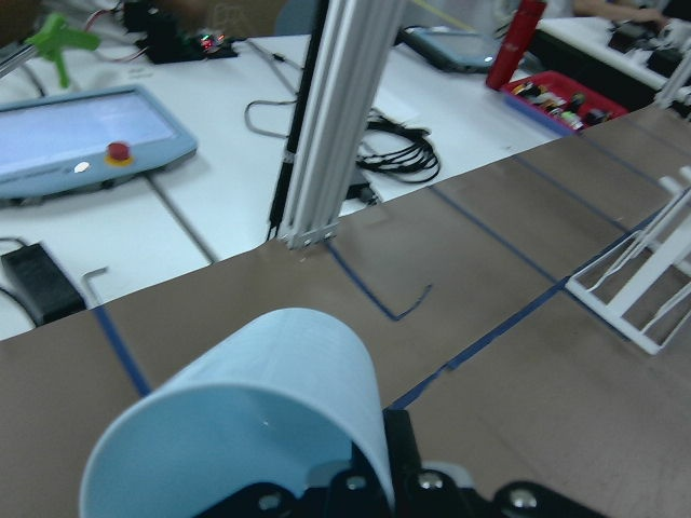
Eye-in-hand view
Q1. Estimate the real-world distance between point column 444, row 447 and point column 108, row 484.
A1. The distance separating point column 444, row 447 and point column 108, row 484 is roughly 35.1 cm.

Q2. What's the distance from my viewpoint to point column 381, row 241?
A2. Along the camera's viewing axis, point column 381, row 241 is 63.2 cm out.

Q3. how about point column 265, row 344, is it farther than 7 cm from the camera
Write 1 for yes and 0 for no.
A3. 1

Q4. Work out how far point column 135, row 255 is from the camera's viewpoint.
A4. The scene depth at point column 135, row 255 is 61.8 cm.

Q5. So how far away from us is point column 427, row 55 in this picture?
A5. The photo places point column 427, row 55 at a depth of 135.4 cm.

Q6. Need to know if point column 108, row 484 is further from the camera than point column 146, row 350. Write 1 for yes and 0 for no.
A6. 0

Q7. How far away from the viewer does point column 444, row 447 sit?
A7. Along the camera's viewing axis, point column 444, row 447 is 43.9 cm out.

